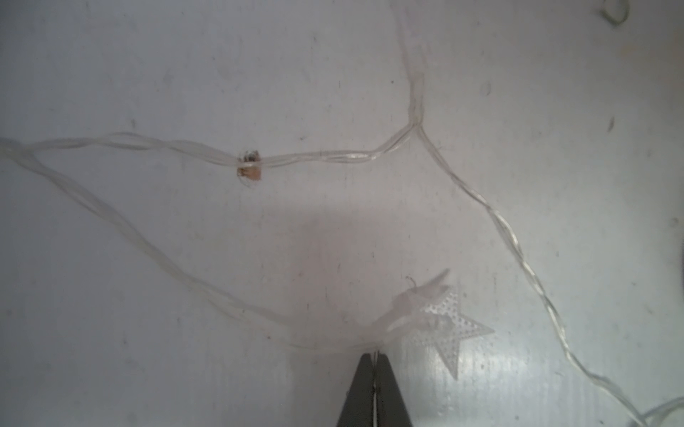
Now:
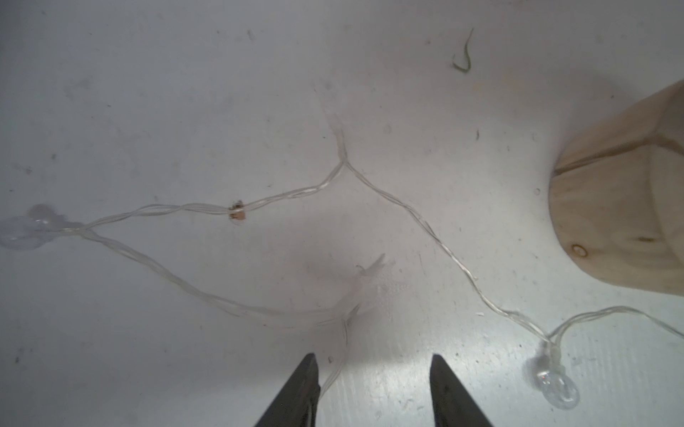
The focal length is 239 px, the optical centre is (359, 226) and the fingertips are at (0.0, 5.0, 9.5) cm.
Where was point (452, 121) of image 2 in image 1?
[581, 96]
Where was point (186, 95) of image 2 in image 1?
out of view
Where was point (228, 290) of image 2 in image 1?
[222, 277]
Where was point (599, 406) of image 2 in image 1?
out of view
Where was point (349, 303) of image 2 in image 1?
[390, 328]
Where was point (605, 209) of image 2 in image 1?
out of view
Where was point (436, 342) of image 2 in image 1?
[493, 398]
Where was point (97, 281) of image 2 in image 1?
[35, 232]
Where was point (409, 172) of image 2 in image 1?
[505, 159]
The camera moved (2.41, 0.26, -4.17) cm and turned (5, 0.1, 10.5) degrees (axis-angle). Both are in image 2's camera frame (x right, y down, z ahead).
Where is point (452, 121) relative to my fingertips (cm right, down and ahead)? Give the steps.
Match in image 1: (581, 96)
Lens distortion: small
Without the rotation = (581, 96) rotated by (-5, -0.1, -10.5) degrees = (545, 86)
Disparity in x = 545 - 452 = 93 px
Pixels from centre = 545 - 359 = 186 px
Depth = (focal length × move right - pixels from centre × move ahead) / disparity = (239 × 2.41 - 186 × (-4.17)) / 93 = (575.99 - (-775.62)) / 93 = 1351.61 / 93 = 14.5 cm
Right of the camera ≈ 5.6 cm
Down from the camera ≈ -6.0 cm
From the fingertips = (right, down, depth) - fingertips = (5.6, -6.0, 14.5) - (0.0, 5.0, 9.5) = (5.6, -11.0, 5.0) cm
Is that point where the fingertips would close? no
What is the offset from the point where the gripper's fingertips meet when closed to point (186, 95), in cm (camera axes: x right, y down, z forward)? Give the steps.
Match in image 1: out of view, so can't triangulate
Depth ≈ 14.1 cm
Right of the camera ≈ -10.3 cm
Down from the camera ≈ -7.3 cm
From the fingertips = (right, down, depth) - fingertips = (-10.3, -7.3, 14.1) - (0.0, 5.0, 9.5) = (-10.3, -12.3, 4.6) cm
Is that point where the fingertips would close? no
